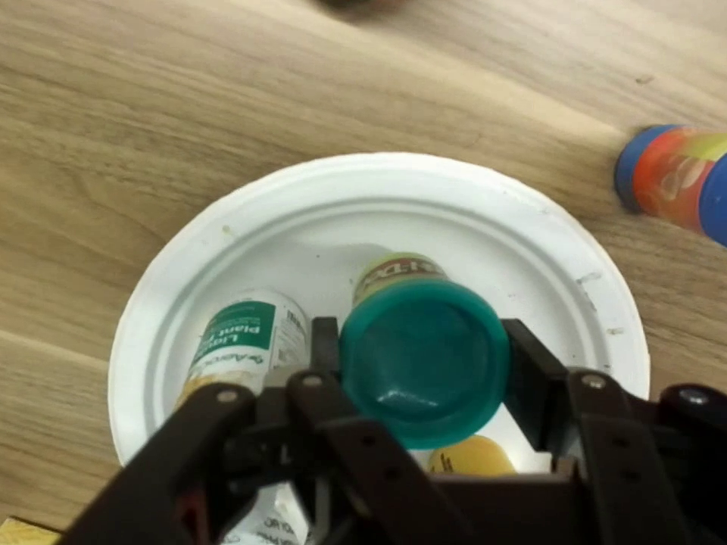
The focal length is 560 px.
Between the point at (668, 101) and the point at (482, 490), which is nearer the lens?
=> Comparing how far the point at (482, 490) and the point at (668, 101) are from the camera, the nearer is the point at (482, 490).
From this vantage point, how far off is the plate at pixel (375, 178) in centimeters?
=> Along the camera's viewing axis, the plate at pixel (375, 178) is 19.4 centimetres out.
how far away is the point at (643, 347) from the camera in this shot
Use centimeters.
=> In camera coordinates, the point at (643, 347) has a depth of 22.7 centimetres.
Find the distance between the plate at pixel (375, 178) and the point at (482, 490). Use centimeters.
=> The Euclidean distance from the plate at pixel (375, 178) to the point at (482, 490) measures 12.1 centimetres.
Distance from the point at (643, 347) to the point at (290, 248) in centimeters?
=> The distance of the point at (290, 248) from the point at (643, 347) is about 14.3 centimetres.
